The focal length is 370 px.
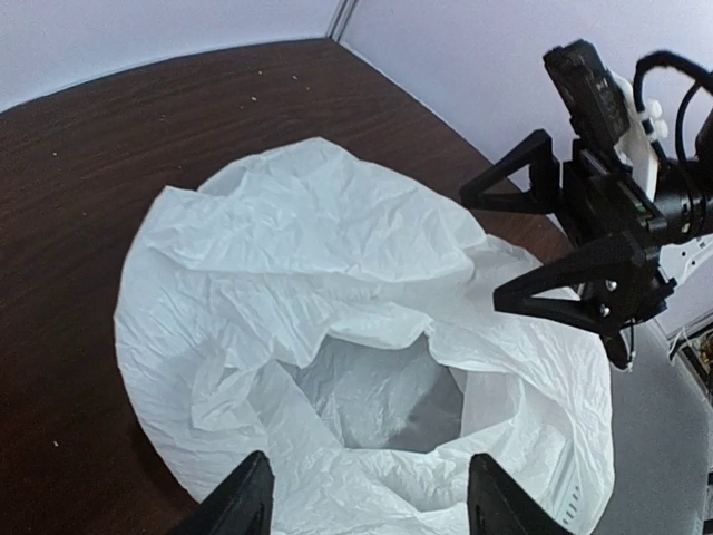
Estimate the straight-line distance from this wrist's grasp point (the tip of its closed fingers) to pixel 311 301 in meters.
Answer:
0.080

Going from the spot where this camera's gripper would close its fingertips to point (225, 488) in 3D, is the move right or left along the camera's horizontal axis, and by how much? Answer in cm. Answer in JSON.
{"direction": "left", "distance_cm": 3.3}

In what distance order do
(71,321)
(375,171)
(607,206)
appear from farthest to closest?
(71,321)
(375,171)
(607,206)

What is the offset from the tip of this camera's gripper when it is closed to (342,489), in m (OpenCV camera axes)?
(-0.013, 0.056, 0.080)

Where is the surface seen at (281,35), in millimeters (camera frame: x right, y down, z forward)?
(-168, -484, 624)

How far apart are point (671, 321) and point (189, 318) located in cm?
84.1

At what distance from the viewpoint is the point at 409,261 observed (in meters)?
0.182

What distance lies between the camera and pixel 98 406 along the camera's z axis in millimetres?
215

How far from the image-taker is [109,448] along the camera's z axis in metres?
0.203

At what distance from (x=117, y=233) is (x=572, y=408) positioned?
42.5 centimetres

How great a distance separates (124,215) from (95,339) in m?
0.127

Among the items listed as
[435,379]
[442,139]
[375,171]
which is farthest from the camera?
[442,139]

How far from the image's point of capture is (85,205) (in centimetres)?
28.9

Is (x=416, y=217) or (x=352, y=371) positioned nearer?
(x=416, y=217)

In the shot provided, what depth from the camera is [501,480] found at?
2.93 inches

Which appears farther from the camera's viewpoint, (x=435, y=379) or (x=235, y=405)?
(x=435, y=379)

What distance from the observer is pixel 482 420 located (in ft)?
0.905

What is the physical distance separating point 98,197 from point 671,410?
0.900 metres

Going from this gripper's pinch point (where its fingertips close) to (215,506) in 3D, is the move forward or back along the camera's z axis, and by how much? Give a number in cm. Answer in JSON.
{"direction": "back", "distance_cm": 2.9}

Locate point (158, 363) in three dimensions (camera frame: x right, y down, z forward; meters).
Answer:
(-0.093, 0.038, 0.147)

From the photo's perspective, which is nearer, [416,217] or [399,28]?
[416,217]

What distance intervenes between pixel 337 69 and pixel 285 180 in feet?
1.802

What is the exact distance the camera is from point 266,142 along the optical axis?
0.433m

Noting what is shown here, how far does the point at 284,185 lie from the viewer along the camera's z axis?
0.591ft

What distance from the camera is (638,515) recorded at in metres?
0.347

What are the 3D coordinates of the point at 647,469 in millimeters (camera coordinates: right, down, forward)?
(418, 283, 397)

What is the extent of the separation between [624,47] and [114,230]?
75.4 cm
